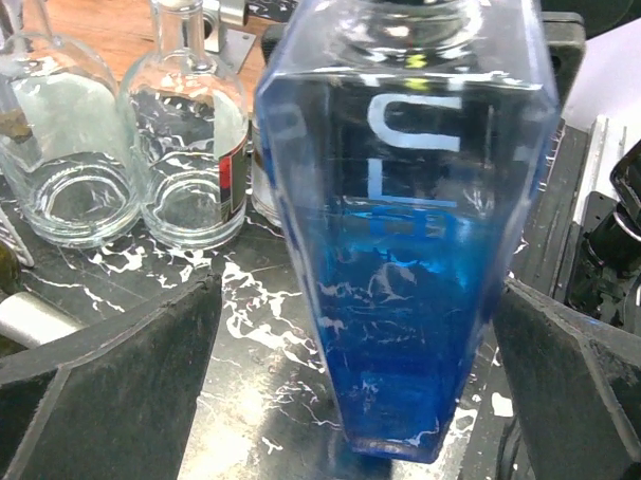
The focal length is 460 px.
**Question:** Would pulling the labelled bottle @ (38, 84) to the left bring it closer to the centre of the photo?
**Answer:** No.

**Question:** If the robot grabbed at the view's centre and missed the labelled bottle @ (38, 84), on which side of the labelled bottle @ (38, 84) did that attempt land, right or left?
**Answer:** Right.

